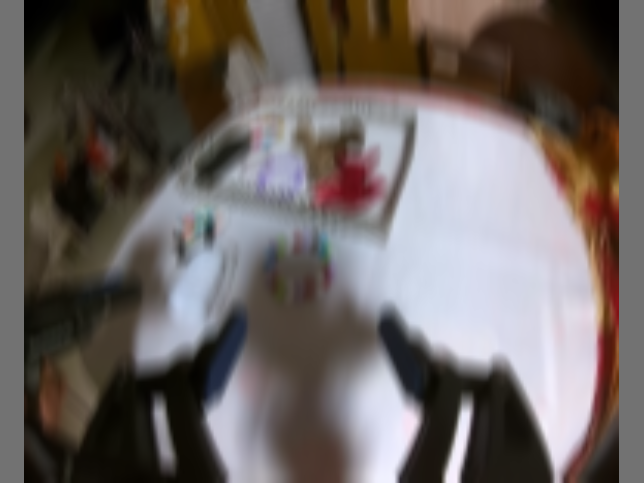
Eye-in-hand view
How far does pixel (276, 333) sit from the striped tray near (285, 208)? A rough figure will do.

13 cm

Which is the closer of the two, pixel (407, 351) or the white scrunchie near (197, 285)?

Pixel (407, 351) sits closer.

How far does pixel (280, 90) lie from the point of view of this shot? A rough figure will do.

Around 52 cm.

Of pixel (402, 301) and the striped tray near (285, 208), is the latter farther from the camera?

yes

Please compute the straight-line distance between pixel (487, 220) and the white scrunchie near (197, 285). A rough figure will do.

Roughly 32 cm.

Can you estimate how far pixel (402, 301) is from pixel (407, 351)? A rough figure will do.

Roughly 11 cm.

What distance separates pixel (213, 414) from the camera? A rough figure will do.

Maybe 16 cm.

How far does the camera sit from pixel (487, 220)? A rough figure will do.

I'd estimate 21 cm.

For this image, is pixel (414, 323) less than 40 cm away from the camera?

yes

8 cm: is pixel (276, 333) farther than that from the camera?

yes

